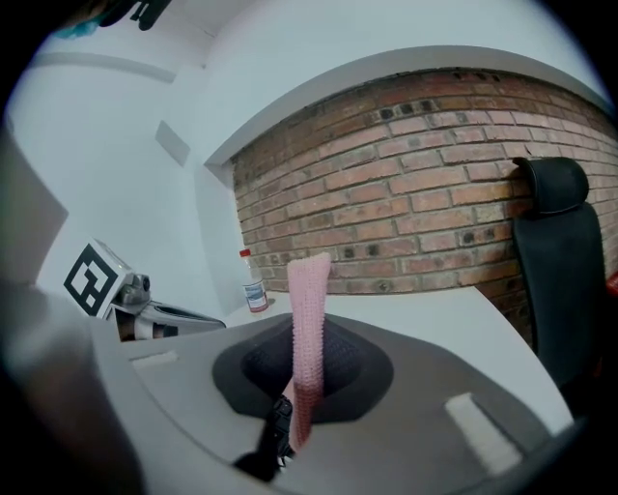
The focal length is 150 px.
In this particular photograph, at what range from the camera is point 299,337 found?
3.02 inches

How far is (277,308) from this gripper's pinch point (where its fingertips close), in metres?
0.44

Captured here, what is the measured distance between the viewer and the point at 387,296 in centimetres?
41.7

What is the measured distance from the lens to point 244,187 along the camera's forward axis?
65.2cm

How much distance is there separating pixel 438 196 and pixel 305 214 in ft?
1.40

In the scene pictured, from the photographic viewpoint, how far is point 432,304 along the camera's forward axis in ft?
1.00

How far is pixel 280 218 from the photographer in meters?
0.58

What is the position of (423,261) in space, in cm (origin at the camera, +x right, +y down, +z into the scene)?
(33.2, 5.5, 36.5)

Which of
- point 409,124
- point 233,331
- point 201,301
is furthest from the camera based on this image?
point 201,301

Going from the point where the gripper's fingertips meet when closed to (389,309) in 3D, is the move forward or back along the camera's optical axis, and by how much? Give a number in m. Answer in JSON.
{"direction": "forward", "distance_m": 0.241}

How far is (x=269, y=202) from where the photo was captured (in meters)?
0.59

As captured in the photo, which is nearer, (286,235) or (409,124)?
(409,124)

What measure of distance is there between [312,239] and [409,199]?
33.9 centimetres

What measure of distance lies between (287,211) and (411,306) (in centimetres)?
51.9

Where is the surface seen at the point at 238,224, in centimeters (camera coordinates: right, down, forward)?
(-36.7, -9.2, 70.6)

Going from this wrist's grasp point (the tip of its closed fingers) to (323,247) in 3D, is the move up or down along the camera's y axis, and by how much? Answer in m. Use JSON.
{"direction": "up", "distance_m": 0.035}

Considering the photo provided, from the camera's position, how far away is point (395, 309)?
1.113 feet

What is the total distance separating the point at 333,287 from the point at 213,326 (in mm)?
422

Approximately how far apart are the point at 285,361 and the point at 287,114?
64.6cm

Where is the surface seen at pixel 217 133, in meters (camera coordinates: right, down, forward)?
(-0.394, -0.464, 0.475)

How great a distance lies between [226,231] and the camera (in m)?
0.65

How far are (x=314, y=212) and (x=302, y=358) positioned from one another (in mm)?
467

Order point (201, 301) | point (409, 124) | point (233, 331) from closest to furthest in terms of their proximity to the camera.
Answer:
point (233, 331)
point (409, 124)
point (201, 301)

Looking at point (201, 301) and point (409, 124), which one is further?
point (201, 301)

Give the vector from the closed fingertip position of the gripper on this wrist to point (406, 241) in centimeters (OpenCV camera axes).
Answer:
(28.7, -5.7, 27.7)

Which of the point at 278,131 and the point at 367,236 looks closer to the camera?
the point at 367,236

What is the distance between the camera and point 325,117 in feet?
1.40
